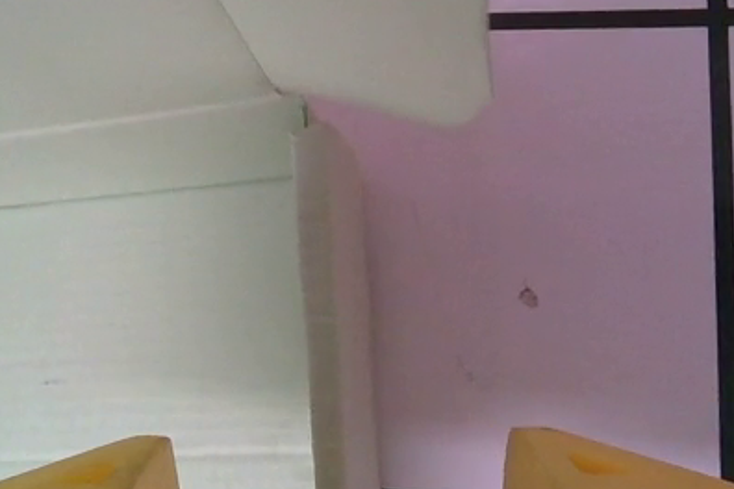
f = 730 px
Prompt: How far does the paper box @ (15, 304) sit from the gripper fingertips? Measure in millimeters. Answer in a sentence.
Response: I'd put it at 105 mm.

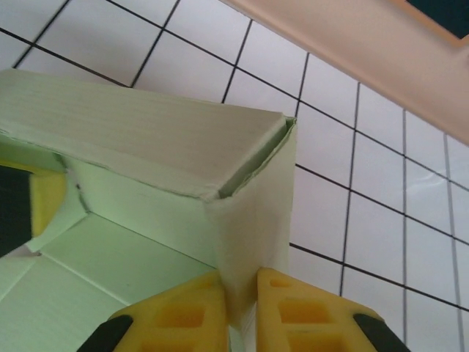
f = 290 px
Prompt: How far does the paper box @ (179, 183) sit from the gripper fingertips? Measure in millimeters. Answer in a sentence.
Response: I'd put it at 44 mm.

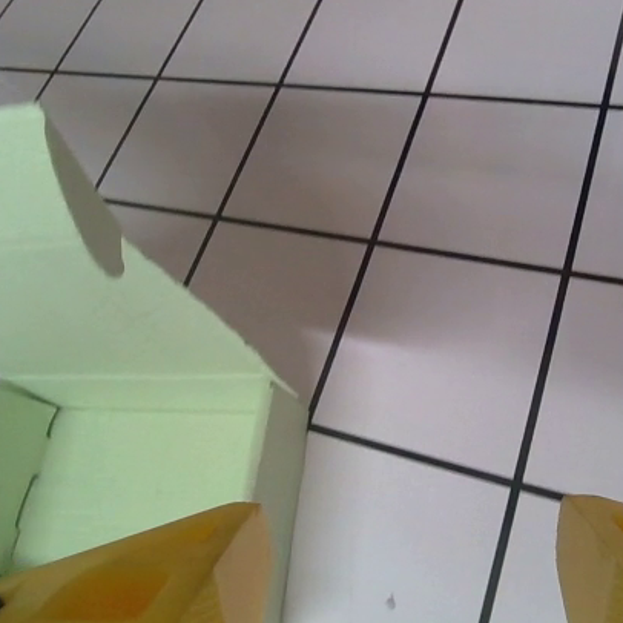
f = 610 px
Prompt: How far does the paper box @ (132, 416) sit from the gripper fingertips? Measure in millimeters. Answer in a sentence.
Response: I'd put it at 258 mm.

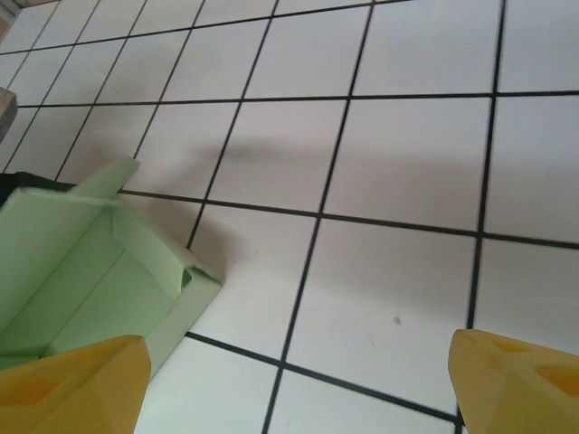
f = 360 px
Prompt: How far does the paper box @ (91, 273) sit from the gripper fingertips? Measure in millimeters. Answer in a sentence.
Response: I'd put it at 253 mm.

